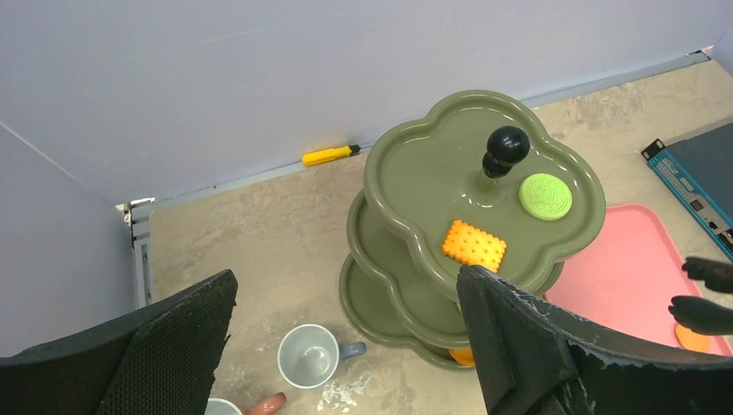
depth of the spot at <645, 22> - 639 millimeters
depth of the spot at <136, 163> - 536 millimeters
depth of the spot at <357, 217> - 426 millimeters
